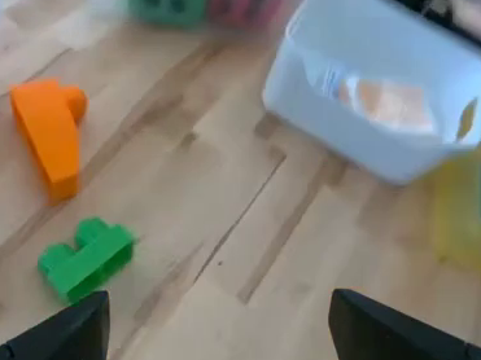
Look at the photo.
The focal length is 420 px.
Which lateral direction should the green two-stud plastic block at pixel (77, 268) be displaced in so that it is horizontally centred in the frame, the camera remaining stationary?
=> right
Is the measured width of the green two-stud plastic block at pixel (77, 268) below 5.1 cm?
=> yes
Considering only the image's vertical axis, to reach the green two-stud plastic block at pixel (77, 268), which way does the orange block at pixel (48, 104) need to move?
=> down
